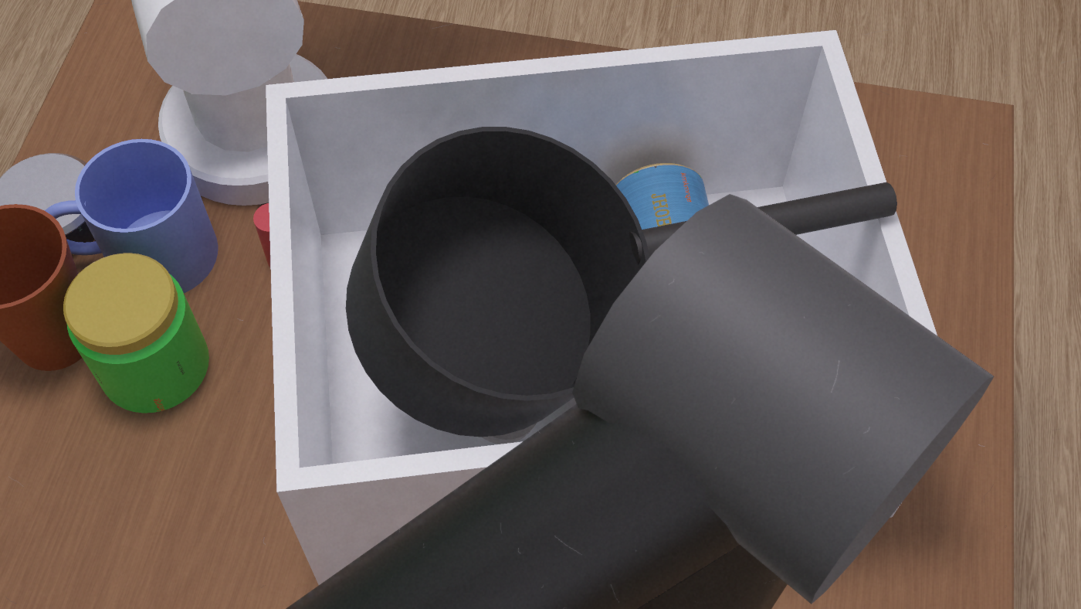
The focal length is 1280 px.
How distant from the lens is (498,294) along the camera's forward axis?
83.0 centimetres

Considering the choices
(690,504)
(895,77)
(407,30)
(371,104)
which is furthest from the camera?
(895,77)

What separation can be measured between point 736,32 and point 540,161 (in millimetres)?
1214

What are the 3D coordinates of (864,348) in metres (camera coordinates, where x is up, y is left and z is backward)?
(-0.010, -0.078, -0.307)

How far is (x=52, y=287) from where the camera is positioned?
2.839 feet

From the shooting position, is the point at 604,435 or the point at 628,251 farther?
the point at 628,251

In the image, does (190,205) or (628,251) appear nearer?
(628,251)

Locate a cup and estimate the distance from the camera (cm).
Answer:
(23, 274), 94.5 cm

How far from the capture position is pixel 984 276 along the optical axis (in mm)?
999

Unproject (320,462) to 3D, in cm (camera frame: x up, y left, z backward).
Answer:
(-10.3, 14.4, -83.5)

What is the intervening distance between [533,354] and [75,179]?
420 mm

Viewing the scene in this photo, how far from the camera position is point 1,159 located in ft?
5.911

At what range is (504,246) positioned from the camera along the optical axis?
84.3cm

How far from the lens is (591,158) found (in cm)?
97.3

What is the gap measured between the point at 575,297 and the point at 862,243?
0.196 m

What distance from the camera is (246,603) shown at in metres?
0.863

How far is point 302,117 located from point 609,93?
0.217 meters

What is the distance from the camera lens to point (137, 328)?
855mm

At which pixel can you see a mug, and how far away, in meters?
(141, 199), 1.003 meters
